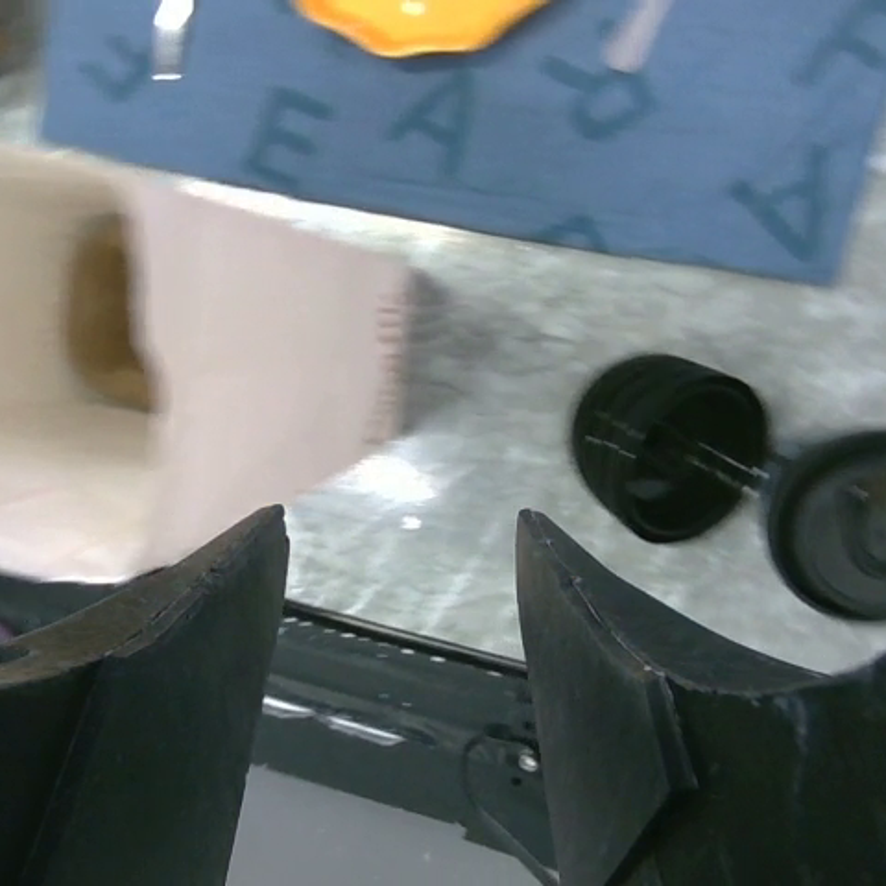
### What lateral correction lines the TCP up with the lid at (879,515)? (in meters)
0.196 meters to the right, approximately.

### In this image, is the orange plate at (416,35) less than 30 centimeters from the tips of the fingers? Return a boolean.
false

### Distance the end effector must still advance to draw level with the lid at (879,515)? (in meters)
0.089 meters forward.

